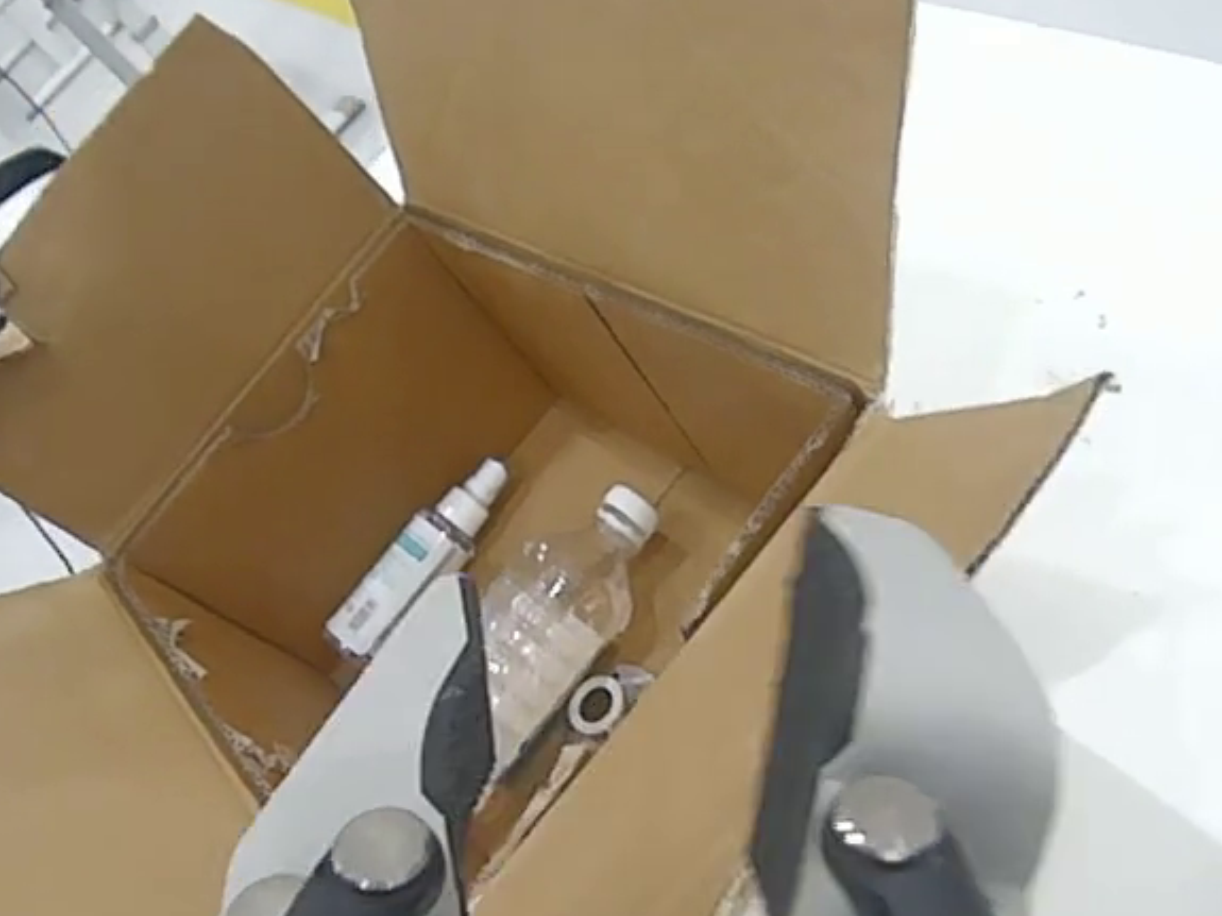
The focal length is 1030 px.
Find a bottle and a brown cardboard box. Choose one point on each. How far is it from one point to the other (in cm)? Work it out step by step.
Bottle: pixel (438, 543), depth ≈ 56.8 cm
Brown cardboard box: pixel (628, 268), depth ≈ 38.4 cm
Difference across the image ≈ 14.0 cm
Depth difference = 56.8 − 38.4 = 18.4 cm
Straight-line distance = √(difference across the image² + depth difference²) = √(14.0² + 18.4²) = 23.1 cm
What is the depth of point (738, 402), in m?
0.398
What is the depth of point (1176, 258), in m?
0.466
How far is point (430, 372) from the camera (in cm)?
55.4
